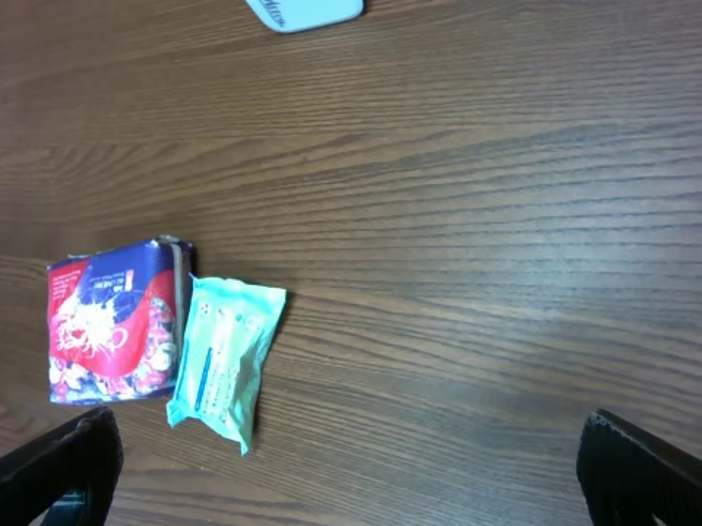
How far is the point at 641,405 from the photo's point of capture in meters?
0.276

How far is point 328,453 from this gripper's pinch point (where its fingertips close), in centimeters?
27.8

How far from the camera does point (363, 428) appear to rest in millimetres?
343

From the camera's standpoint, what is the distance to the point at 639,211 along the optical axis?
0.936 feet

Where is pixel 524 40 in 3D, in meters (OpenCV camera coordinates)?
(0.118, -0.152, 0.321)

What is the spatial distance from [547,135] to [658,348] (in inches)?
5.78

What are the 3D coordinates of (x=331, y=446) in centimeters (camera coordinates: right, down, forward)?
(-1.5, 13.6, 35.2)

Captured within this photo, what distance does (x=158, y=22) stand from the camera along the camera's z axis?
46.6cm

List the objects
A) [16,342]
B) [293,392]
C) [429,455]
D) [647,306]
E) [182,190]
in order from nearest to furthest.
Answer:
1. [647,306]
2. [429,455]
3. [293,392]
4. [182,190]
5. [16,342]

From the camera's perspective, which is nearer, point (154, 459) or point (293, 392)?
point (293, 392)

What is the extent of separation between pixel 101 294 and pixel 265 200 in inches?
6.00

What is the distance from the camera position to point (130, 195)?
0.458 meters

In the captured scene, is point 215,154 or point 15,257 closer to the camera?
point 215,154

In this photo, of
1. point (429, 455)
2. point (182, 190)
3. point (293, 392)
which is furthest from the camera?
point (182, 190)

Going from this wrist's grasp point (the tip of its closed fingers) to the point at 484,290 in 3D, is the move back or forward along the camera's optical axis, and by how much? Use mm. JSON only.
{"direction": "forward", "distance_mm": 222}

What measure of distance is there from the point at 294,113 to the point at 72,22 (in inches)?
12.95

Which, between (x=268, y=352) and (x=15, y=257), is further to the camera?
(x=15, y=257)

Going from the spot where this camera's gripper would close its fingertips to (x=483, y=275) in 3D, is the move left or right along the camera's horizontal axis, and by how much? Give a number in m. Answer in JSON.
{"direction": "right", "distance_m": 0.090}

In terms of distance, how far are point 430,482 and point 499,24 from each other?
320 mm

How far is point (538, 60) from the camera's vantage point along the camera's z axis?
317mm

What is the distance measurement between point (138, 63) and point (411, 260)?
1.154ft

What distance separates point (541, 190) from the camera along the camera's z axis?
1.012 ft

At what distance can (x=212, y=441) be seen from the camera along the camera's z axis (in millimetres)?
394

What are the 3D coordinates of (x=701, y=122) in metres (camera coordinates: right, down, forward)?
(0.205, -0.083, 0.276)

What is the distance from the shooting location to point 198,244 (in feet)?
1.373

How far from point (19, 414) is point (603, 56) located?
24.46 inches

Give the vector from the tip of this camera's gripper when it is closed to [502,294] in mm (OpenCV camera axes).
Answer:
(101, -14, 218)
